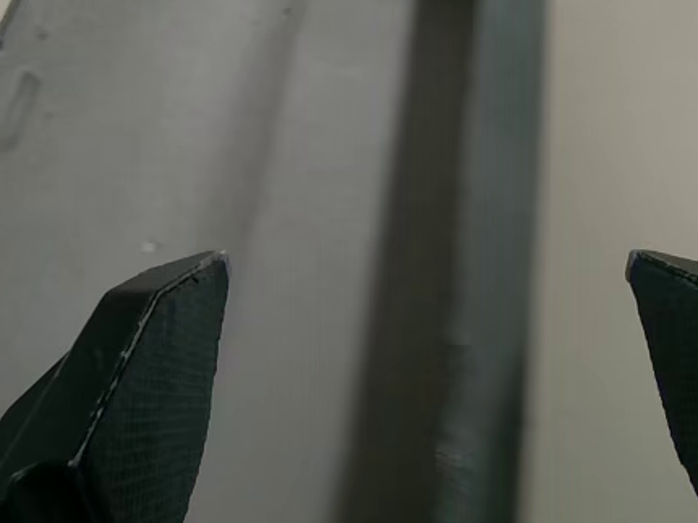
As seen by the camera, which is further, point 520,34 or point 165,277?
point 520,34

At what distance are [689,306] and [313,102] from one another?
97 mm

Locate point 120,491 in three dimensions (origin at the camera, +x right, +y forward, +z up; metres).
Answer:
(-0.022, 0.065, -0.023)

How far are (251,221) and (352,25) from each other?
5.9cm

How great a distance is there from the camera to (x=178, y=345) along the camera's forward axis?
0.082m

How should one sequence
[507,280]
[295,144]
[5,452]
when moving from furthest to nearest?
[295,144] > [507,280] > [5,452]

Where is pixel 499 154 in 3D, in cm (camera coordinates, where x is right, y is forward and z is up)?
(2.7, 11.5, 2.0)

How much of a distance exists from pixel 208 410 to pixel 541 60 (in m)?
0.090

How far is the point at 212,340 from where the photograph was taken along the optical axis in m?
0.101

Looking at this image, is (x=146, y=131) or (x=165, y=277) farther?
(x=146, y=131)

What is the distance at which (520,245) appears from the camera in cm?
11.0

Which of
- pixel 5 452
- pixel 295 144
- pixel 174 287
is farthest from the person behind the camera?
pixel 295 144

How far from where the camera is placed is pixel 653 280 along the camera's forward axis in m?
0.093

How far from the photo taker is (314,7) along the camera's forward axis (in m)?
0.162

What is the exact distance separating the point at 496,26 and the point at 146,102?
8.3cm

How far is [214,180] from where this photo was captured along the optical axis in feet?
0.471

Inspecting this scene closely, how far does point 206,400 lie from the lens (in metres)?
0.095

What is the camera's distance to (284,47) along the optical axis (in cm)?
15.7

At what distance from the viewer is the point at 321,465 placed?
11.7 centimetres

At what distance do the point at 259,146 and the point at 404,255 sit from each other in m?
0.043

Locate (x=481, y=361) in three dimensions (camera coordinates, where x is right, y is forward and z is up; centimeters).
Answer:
(2.0, 9.7, -1.5)

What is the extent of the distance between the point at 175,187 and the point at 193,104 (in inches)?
0.89
